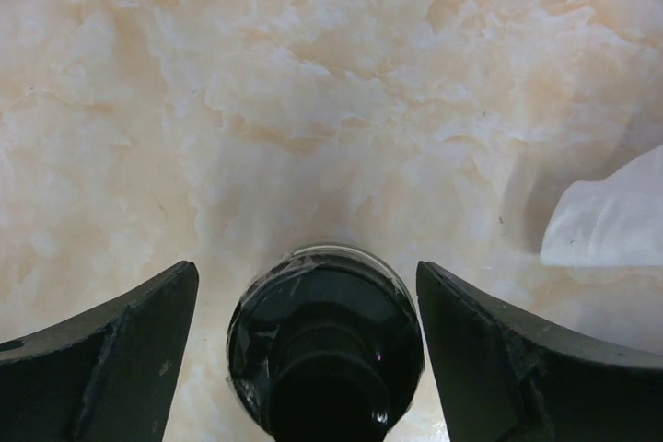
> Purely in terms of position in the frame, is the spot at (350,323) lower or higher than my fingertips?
lower
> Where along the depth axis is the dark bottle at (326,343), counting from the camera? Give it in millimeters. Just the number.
87
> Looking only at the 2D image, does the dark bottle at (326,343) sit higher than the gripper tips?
no
